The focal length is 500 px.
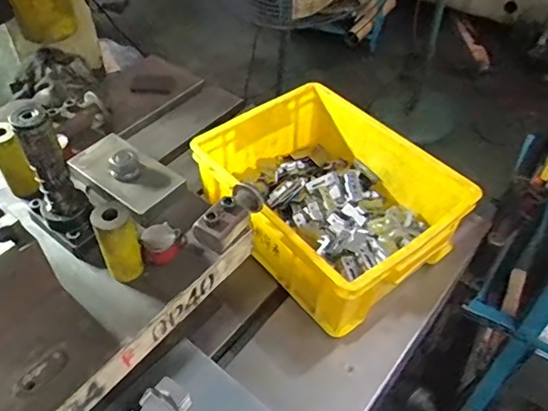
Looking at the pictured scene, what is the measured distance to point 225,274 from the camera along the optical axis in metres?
0.615

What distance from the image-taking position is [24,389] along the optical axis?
1.582 ft

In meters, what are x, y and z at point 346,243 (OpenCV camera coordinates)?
(0.102, 0.054, 0.704)

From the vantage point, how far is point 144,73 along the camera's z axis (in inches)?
44.83

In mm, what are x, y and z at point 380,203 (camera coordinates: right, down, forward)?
(170, -3, 808)

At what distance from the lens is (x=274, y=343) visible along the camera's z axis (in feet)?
2.253

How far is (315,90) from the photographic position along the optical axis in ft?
2.799

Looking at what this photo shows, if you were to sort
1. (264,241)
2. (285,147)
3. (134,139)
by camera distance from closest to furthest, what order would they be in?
(264,241), (285,147), (134,139)

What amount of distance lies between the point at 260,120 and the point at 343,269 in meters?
0.286

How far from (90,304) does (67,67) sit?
549mm

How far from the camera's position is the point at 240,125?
0.795 m

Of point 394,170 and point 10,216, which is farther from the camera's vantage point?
point 394,170

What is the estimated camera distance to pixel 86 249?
59.4cm

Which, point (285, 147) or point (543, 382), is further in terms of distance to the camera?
point (543, 382)

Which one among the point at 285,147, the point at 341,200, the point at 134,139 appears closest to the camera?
the point at 341,200

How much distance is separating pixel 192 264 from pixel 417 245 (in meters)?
0.280

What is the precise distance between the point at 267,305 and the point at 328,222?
6.05 inches

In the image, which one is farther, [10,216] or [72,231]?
[72,231]

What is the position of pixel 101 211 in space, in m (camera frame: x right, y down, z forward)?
(-0.181, 0.007, 0.515)

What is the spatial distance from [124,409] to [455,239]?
0.533m

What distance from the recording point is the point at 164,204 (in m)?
0.670

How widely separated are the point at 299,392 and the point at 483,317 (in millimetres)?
554

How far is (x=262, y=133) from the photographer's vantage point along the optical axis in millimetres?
827
